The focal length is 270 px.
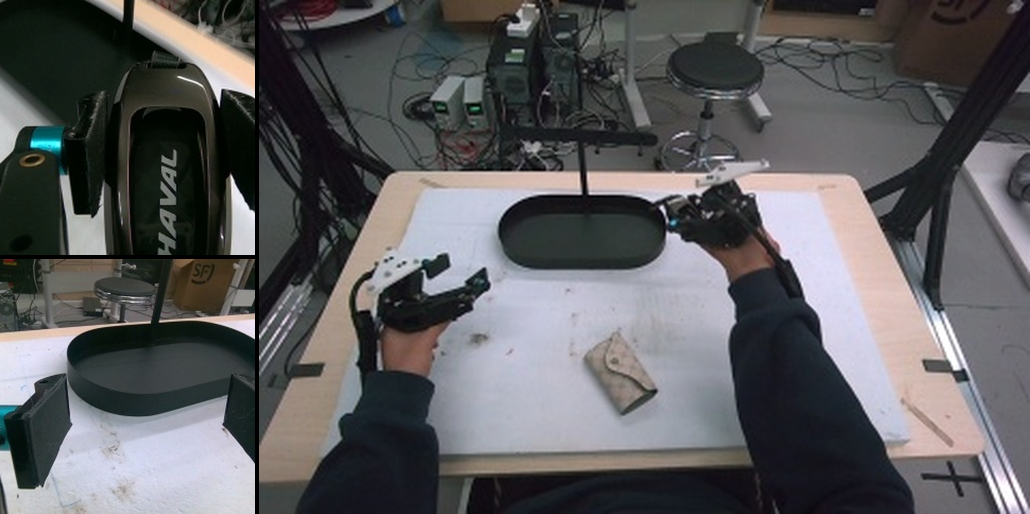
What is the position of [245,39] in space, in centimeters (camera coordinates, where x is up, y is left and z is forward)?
(48.5, -65.0, 145.6)

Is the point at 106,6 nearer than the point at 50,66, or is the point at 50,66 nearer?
the point at 50,66

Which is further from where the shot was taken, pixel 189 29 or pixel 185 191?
pixel 189 29

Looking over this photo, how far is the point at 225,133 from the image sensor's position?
10.1cm

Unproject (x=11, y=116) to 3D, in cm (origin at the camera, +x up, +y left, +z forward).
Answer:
(1.1, 11.6, 28.1)

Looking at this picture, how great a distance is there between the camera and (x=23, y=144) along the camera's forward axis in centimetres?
8.5

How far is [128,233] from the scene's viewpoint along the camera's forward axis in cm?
9.0

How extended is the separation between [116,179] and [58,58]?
267 mm

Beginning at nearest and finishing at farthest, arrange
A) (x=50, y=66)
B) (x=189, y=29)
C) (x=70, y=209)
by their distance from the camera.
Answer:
(x=70, y=209)
(x=50, y=66)
(x=189, y=29)

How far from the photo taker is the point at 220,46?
0.39 m

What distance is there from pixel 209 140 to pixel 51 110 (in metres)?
0.22

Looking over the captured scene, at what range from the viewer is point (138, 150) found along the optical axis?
100mm

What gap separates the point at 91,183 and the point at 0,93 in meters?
0.25

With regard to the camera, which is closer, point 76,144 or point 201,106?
point 76,144

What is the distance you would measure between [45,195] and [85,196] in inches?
0.87

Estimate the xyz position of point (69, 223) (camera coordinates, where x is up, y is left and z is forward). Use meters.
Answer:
(-0.079, 0.047, 0.225)

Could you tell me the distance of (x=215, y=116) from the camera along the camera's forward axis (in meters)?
0.10

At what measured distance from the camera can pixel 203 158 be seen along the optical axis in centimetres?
9.7

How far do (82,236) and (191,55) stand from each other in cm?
26.6

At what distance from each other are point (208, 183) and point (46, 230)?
5.9 cm

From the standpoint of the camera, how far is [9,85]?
30.3cm

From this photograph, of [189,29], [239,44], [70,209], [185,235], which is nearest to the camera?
[185,235]

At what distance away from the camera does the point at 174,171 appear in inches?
3.78
